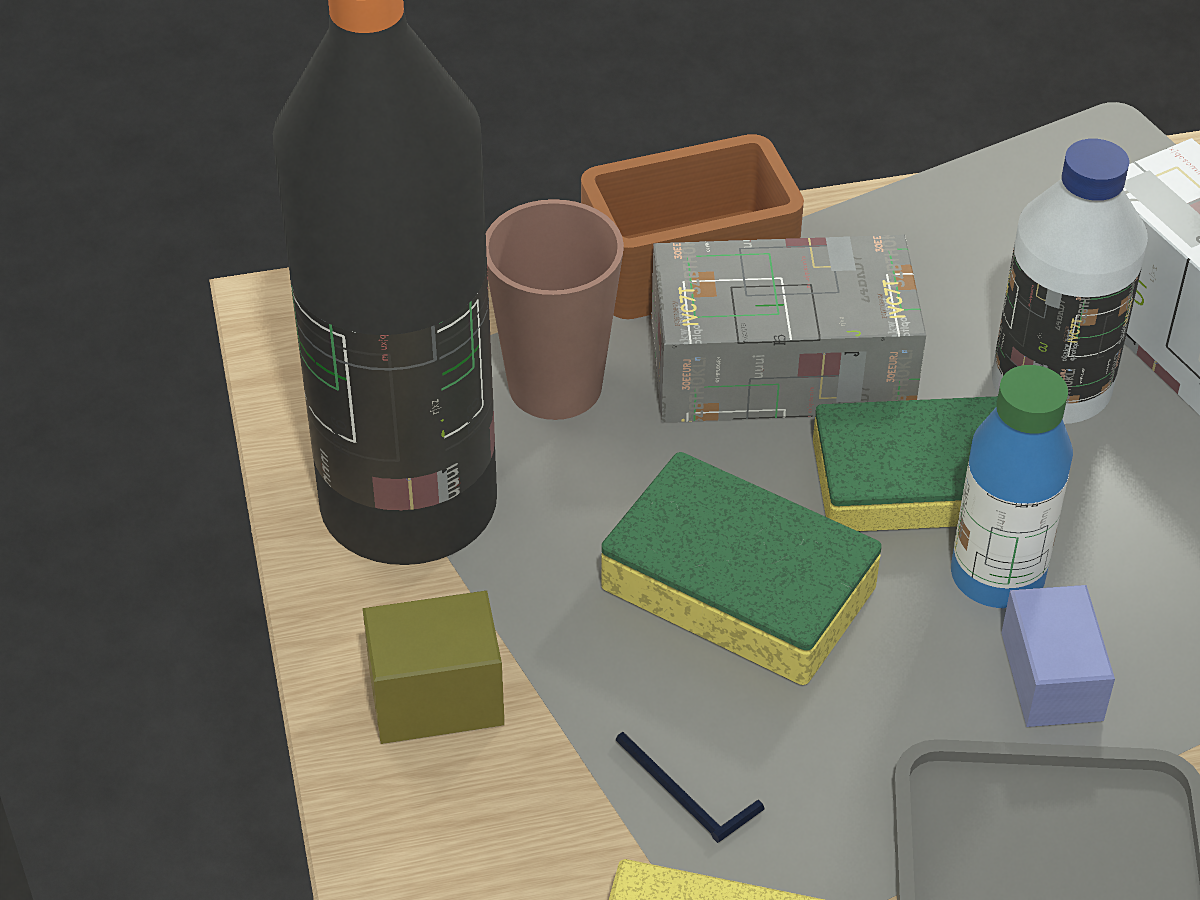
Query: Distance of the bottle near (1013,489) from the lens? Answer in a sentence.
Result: The bottle near (1013,489) sits about 1064 mm away.
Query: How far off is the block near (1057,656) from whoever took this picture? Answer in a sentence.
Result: It's roughly 1062 mm from the lens.
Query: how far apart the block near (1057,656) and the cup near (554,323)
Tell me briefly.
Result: Estimated: 287 mm.
